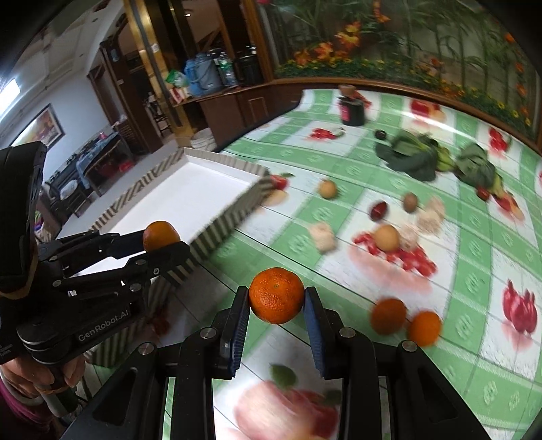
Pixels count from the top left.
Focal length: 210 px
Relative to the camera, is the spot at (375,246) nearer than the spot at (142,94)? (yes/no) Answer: Yes.
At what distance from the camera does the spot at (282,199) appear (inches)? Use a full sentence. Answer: Looking through the camera, the spot at (282,199) is about 10.6 in away.
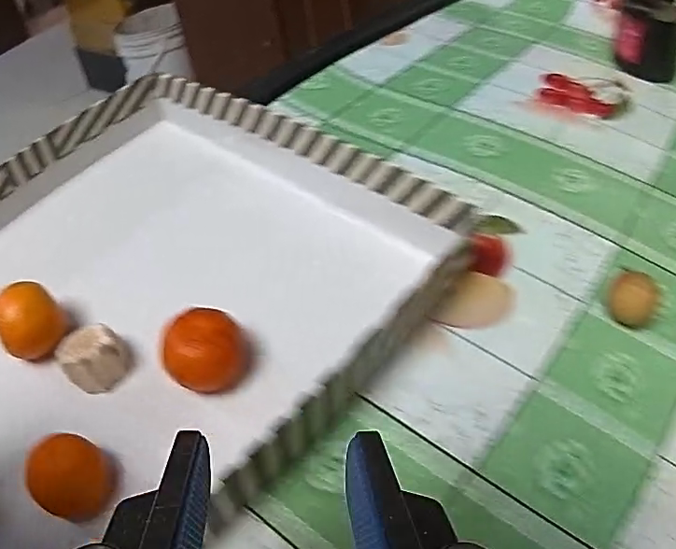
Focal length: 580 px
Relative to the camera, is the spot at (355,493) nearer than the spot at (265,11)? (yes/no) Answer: Yes.
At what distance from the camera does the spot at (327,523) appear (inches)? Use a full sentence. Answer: Looking through the camera, the spot at (327,523) is about 7.2 in away.
